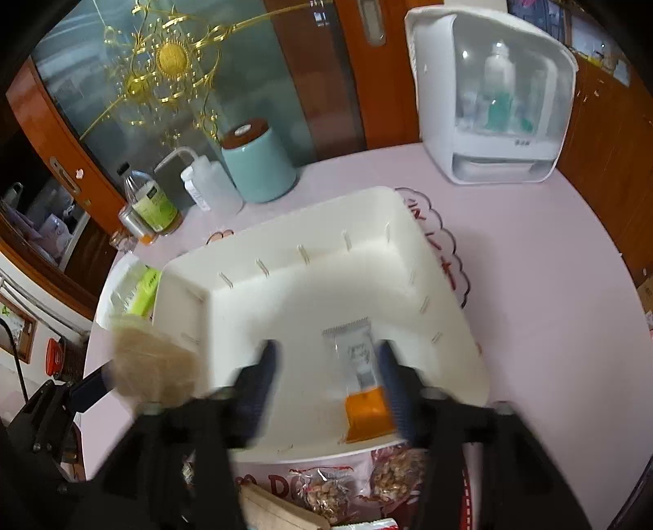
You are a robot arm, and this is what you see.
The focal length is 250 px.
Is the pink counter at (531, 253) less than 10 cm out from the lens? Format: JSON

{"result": false}

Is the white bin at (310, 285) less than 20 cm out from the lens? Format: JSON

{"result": false}

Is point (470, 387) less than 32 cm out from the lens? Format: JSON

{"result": true}

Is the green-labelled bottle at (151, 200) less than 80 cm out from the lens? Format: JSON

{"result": true}

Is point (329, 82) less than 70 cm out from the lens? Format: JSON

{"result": true}

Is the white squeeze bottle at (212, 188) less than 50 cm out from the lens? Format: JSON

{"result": true}

